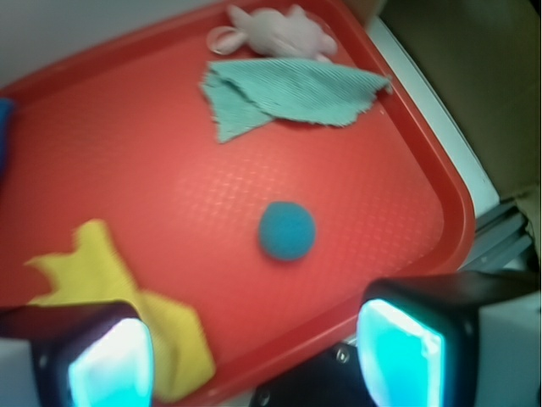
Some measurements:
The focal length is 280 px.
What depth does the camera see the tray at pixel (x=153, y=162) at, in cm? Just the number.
22.3
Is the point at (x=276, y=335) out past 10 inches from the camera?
No.
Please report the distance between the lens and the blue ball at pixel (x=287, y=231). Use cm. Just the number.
18.2
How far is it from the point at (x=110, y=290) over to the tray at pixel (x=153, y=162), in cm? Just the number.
10.1
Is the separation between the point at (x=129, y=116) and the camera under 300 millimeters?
Yes.
